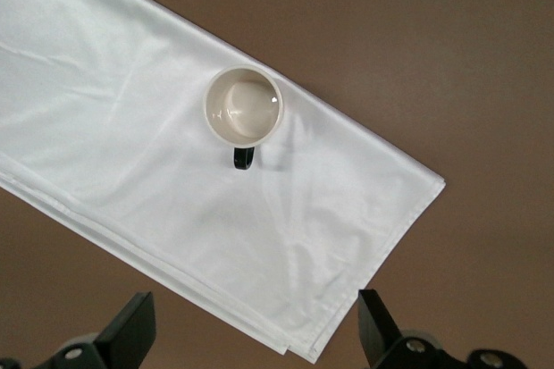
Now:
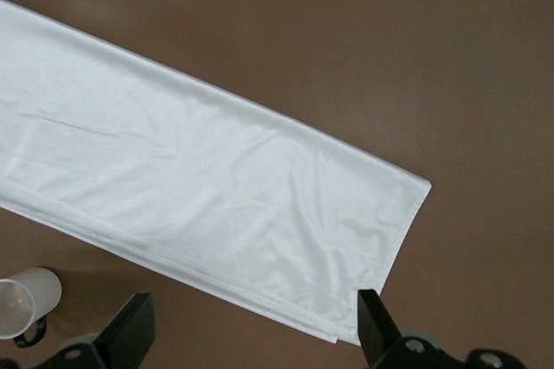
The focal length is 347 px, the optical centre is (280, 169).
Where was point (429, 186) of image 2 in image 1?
[441, 185]
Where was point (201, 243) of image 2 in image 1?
[136, 211]
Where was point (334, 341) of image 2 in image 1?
[283, 352]
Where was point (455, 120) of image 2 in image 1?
[502, 95]
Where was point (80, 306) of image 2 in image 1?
[1, 259]
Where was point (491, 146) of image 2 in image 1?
[550, 140]
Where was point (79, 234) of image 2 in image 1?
out of view
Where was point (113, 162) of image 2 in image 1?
[40, 96]
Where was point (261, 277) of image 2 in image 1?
[204, 263]
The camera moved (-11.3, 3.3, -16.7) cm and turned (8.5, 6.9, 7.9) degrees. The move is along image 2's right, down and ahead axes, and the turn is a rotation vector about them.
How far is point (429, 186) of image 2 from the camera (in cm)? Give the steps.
Match in image 1: (441, 185)
Lens distortion: small
Corrected for the turn = (441, 185) rotated by (-8.5, -6.9, -7.9) degrees = (399, 216)
Parallax in x = 399 − 429 = -30 px
Pixels from centre = 399 − 280 = 119 px
Depth = (focal length × move right − pixels from centre × move ahead) / parallax = (347 × (-11.3) − 119 × (-16.7)) / (-30) = (-3921.1 − (-1987.3)) / (-30) = -1933.8 / (-30) = 64.5 cm
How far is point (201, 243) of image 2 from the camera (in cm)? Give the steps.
Match in image 1: (136, 211)
Lens distortion: small
Corrected for the turn = (136, 211) rotated by (-8.5, -6.9, -7.9) degrees = (90, 293)
Parallax in x = 90 − 201 = -111 px
Pixels from centre = 90 − 280 = -190 px
Depth = (focal length × move right − pixels from centre × move ahead) / parallax = (347 × (-11.3) − (-190) × (-16.7)) / (-111) = (-3921.1 − 3173) / (-111) = -7094.1 / (-111) = 63.9 cm
